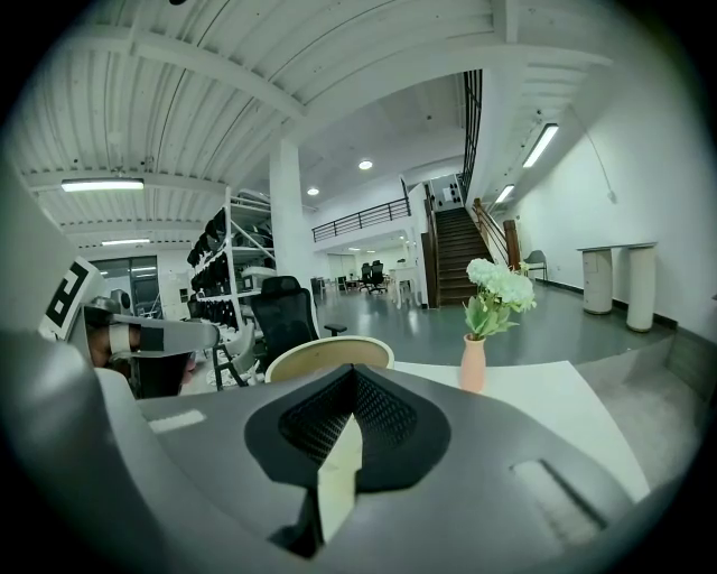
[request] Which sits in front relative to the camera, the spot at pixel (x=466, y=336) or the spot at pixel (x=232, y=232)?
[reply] That's the spot at pixel (x=466, y=336).
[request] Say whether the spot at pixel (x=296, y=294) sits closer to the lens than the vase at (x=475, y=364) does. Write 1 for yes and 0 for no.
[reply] 0
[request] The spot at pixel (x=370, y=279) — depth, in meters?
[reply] Looks like 5.19m.
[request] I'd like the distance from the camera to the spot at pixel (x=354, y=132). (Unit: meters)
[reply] The depth is 3.21m.
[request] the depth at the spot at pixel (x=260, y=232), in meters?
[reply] 1.49m.
